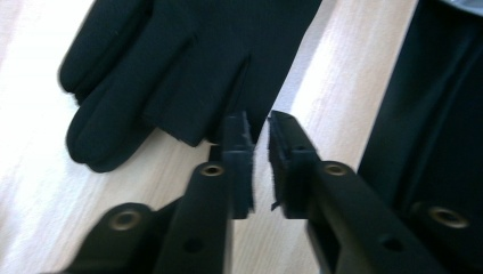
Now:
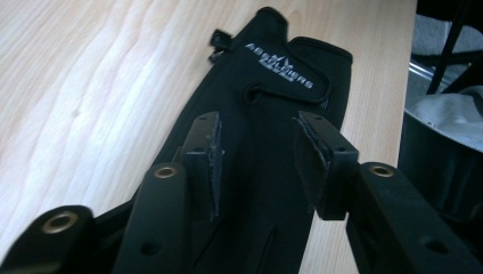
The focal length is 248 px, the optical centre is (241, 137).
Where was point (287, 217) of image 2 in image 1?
[266, 51]
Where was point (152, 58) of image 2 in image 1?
out of view
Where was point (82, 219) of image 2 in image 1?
on the gripper
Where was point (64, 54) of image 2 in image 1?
out of view
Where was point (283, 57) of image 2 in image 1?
out of view
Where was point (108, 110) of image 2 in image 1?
out of view
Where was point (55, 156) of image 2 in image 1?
out of view
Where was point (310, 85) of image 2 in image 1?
out of view
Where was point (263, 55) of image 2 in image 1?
out of view
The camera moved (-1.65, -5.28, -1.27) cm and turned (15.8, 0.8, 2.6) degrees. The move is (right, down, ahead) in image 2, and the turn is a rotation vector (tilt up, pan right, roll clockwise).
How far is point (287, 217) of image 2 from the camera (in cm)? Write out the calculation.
Match in image 1: (266, 51)
Lens distortion: small
Without the rotation = (266, 51) rotated by (-15.8, -0.8, -2.6) degrees = (259, 122)
Shift in y = 122 - 217 = -95 px
Pixels from centre = 122 - 137 = -15 px
Depth = (focal length * move down - pixels from centre * move ahead) / shift = (248 * (-5.28) - (-15) * (-1.27)) / (-95) = (-1309.44 - 19.05) / (-95) = -1328.49 / (-95) = 14.0 cm
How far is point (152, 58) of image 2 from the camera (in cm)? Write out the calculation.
Match in image 1: out of view, so can't triangulate
Estimated depth ≈ 18.7 cm
